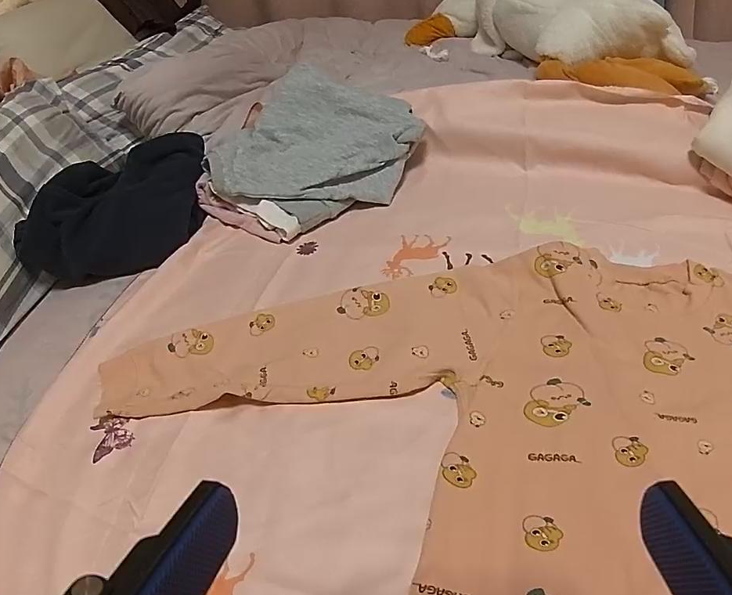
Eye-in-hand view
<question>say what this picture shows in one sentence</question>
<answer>a peach long-sleeved top with a cartoon print is spread out on a bed, with some other clothes behind it and two dark gripper fingers at the bottom.</answer>
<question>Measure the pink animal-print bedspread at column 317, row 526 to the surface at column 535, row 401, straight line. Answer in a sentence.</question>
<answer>I'd say 17.7cm.</answer>
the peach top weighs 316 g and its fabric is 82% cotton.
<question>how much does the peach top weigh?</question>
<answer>316 g</answer>
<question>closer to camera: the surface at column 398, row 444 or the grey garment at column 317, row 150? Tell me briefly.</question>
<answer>the surface at column 398, row 444</answer>
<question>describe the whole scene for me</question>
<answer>a peach top with cartoon faces and the word gagaga lies flat on a pink sheet printed with animals. behind it are a pile of folded clothes with a grey one on top, a dark bundled garment, plaid bedding on the left and a white plush toy with orange parts at the back. two dark gripper fingers reach in from the bottom edge.</answer>
